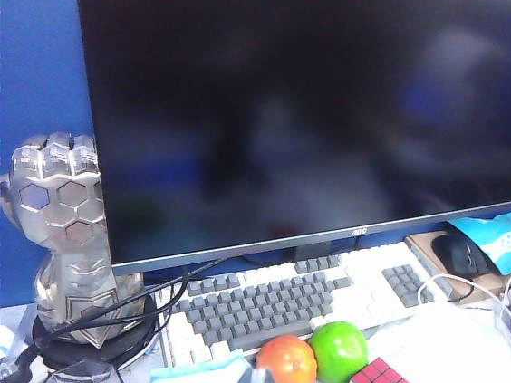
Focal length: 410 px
width across the smaller green apple:
6.6 centimeters
which farther the smaller green apple vs the monitor:
the smaller green apple
